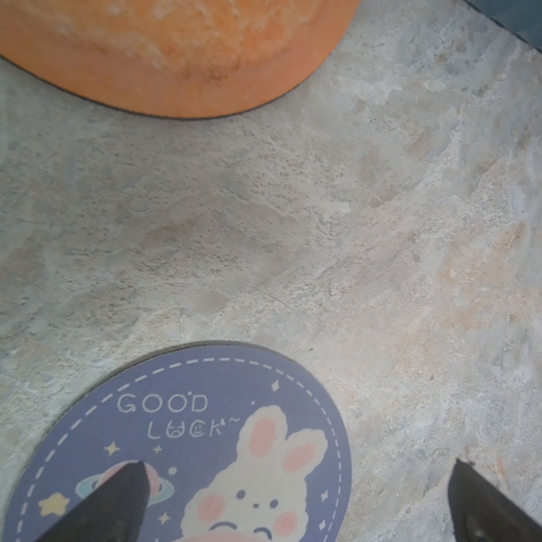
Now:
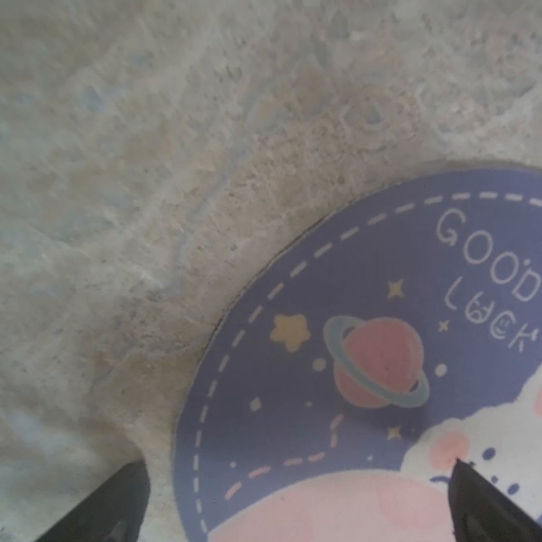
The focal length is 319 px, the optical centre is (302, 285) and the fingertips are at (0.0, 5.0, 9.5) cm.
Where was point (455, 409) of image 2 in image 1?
[198, 484]
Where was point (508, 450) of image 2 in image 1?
[253, 485]
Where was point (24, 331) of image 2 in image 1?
out of view
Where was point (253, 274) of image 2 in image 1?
[12, 488]
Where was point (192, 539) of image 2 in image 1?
out of view
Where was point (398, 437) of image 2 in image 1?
[169, 519]
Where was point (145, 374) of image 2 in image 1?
out of view
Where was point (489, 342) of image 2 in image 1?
[195, 440]
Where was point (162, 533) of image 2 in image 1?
out of view
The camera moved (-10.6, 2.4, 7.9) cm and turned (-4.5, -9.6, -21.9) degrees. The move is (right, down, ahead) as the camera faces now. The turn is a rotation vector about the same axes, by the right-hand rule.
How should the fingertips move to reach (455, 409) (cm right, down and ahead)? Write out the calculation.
Match in image 1: (198, 484)
Lens distortion: small
Corrected for the turn = (198, 484) rotated by (4.5, 9.6, 21.9) degrees = (201, 404)
Disparity in x = 201 − 455 = -254 px
Pixels from centre = 201 − 302 = -101 px
Depth = (focal length × move right − pixels from centre × move ahead) ÷ disparity = (319 × (-10.6) − (-101) × 7.9) ÷ (-254) = (-3381.4 − (-797.9)) ÷ (-254) = -2583.5 ÷ (-254) = 10.2 cm
Right of the camera ≈ 4.9 cm
Down from the camera ≈ 3.7 cm
Offset = (right, down, depth) − fingertips = (4.9, 3.7, 10.2) − (0.0, 5.0, 9.5) = (4.9, -1.3, 0.7) cm
Between the fingers? maybe
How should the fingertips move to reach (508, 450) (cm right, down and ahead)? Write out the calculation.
Match in image 1: (253, 485)
Lens distortion: small
Corrected for the turn = (253, 485) rotated by (4.5, 9.6, 21.9) degrees = (245, 427)
Disparity in x = 245 − 508 = -263 px
Pixels from centre = 245 − 302 = -57 px
Depth = (focal length × move right − pixels from centre × move ahead) ÷ disparity = (319 × (-10.6) − (-57) × 7.9) ÷ (-263) = (-3381.4 − (-450.3)) ÷ (-263) = -2931.1 ÷ (-263) = 11.1 cm
Right of the camera ≈ 7.2 cm
Down from the camera ≈ 5.4 cm
Offset = (right, down, depth) − fingertips = (7.2, 5.4, 11.1) − (0.0, 5.0, 9.5) = (7.2, 0.4, 1.6) cm
Between the fingers? no
